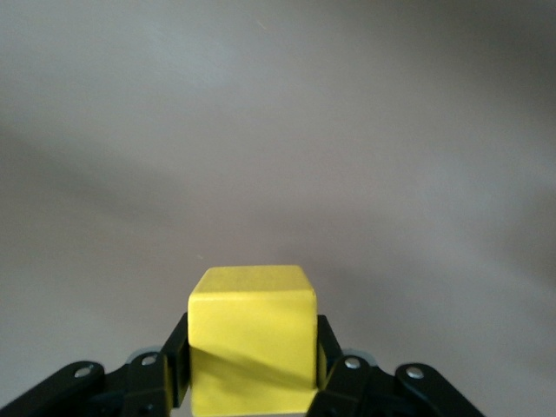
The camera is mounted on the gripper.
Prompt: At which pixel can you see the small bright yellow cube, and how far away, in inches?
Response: column 252, row 339, 5 inches

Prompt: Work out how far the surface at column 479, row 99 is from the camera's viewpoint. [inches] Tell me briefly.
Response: The depth is 13 inches.

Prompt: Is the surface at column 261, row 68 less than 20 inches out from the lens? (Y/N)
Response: Y

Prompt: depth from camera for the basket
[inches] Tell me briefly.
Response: This photo doesn't show any basket.

